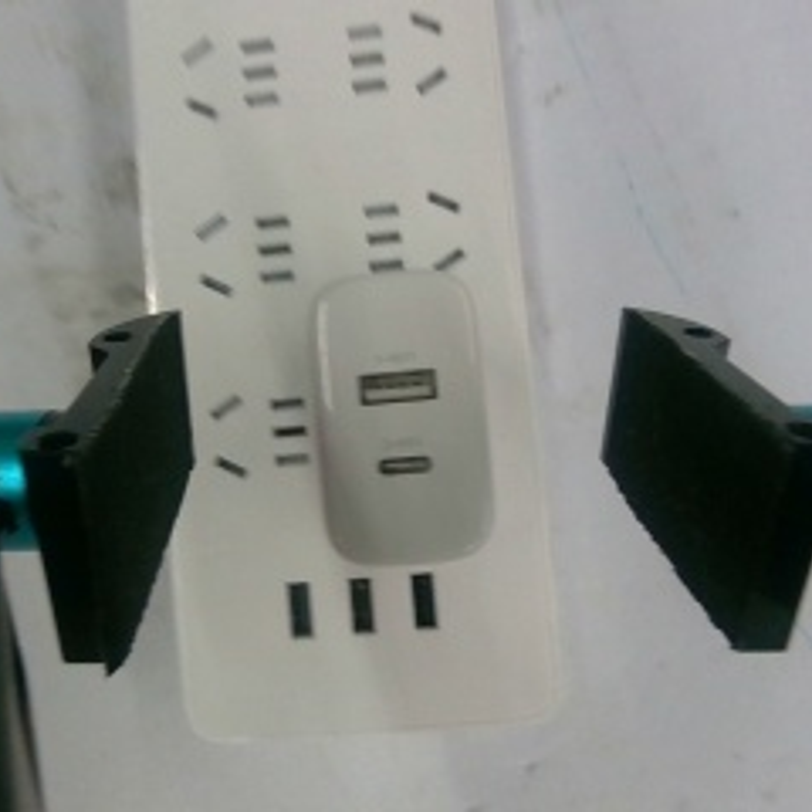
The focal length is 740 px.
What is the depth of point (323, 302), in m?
0.168
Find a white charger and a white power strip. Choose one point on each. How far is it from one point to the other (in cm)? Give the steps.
White charger: pixel (407, 499), depth ≈ 16.5 cm
White power strip: pixel (323, 160), depth ≈ 16.9 cm
Gap across the image ≈ 8.0 cm
Depth gap = 16.9 - 16.5 = 0.4 cm
Total distance = √(gap across the image² + depth gap²) = √(8.0² + 0.4²) = 8.0 cm
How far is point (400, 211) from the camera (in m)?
0.167
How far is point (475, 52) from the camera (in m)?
0.167
